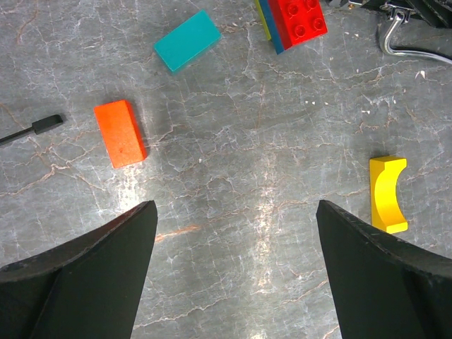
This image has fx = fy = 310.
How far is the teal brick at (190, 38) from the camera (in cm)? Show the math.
Physical size ≈ 4.9 cm
Opposite edges: (163, 59), (212, 23)
Size in pixels = √((212 - 163)² + (59 - 23)²) = 61 px
Depth = focal length × physical size / size in pixels = 310 × 4.9 / 61 = 24.9 cm
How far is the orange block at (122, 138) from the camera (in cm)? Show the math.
Physical size ≈ 4.9 cm
Opposite edges: (111, 103), (131, 163)
Size in pixels = √((131 - 111)² + (163 - 103)²) = 63 px
Depth = focal length × physical size / size in pixels = 310 × 4.9 / 63 = 24.1 cm
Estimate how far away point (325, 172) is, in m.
0.31
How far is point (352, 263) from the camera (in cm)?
10.4
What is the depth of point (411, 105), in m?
0.32
